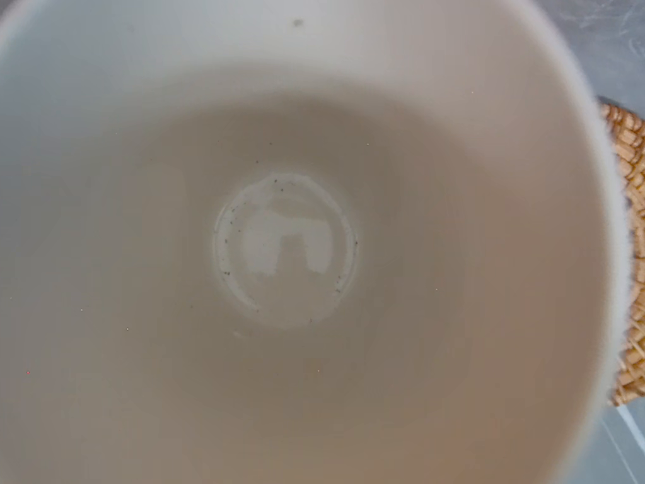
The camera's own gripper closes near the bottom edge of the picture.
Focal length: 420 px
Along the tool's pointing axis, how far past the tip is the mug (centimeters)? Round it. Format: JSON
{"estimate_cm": 7}
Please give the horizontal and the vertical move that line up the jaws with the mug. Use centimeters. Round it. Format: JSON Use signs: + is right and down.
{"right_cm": 0, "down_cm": -2}
